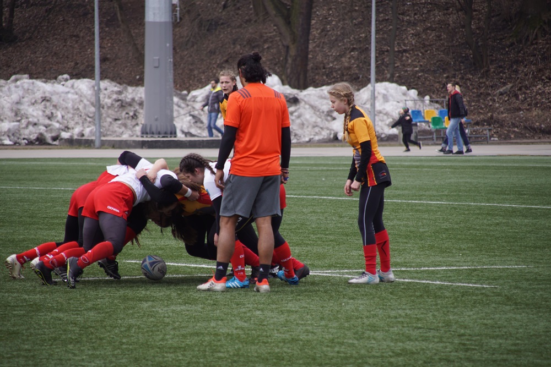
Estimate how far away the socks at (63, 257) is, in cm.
3135.0
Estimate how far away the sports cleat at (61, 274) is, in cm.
3180.0
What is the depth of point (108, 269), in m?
32.752
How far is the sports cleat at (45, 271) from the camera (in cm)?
3130.0
